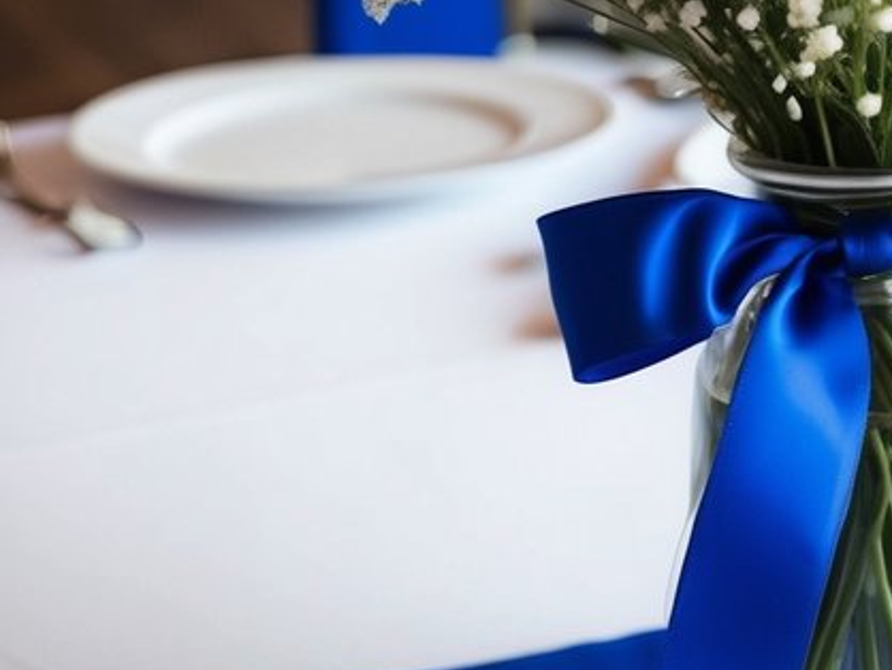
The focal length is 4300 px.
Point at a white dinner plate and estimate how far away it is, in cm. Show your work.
Location: (333, 124)
Edge pixels: (69, 135), (613, 109)
Apparent span = √((613 - 69)² + (135 - 109)²) = 545 px
Actual span ≈ 22.1 cm
Distance = focal length · actual span / apparent span = 4300 · 22.1 / 545 = 174.4 cm
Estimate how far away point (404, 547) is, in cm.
137.1
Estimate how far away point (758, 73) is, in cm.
116.7
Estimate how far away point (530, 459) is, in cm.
142.7
